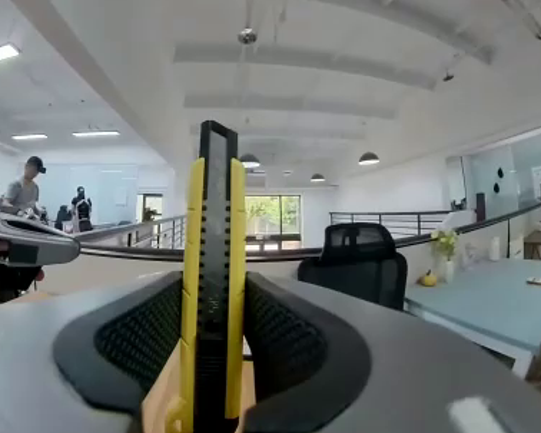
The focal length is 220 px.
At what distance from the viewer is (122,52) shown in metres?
1.205

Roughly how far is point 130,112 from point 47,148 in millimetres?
5752

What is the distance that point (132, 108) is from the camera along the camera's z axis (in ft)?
5.335

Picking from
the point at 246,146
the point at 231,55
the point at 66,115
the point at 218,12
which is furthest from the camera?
the point at 246,146

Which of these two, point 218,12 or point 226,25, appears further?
point 226,25

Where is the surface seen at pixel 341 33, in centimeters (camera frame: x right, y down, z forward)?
(124.4, -267.9, 262.3)

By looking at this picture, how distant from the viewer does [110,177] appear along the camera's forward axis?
4.799 metres

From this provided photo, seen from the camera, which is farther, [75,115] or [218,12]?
[75,115]

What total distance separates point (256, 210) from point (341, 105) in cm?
410.0

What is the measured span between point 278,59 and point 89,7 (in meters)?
3.092

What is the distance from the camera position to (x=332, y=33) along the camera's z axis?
103.08 inches

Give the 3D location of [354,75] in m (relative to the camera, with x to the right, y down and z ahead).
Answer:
(1.736, -2.588, 3.615)

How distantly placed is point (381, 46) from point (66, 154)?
8.067 metres

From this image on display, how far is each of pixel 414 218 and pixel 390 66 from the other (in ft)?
11.961

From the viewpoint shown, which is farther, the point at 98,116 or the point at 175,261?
the point at 98,116

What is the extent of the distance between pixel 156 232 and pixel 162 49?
3.024m

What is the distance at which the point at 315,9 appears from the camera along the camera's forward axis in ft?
6.912

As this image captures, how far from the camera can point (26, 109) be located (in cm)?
293.4

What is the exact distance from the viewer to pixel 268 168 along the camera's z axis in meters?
6.931

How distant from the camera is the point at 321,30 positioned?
2558 millimetres

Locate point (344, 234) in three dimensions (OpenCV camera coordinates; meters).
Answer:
(0.325, 0.083, 0.982)

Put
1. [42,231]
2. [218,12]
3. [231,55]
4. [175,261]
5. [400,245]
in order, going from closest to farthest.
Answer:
[42,231] → [175,261] → [400,245] → [218,12] → [231,55]

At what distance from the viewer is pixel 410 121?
4.930m
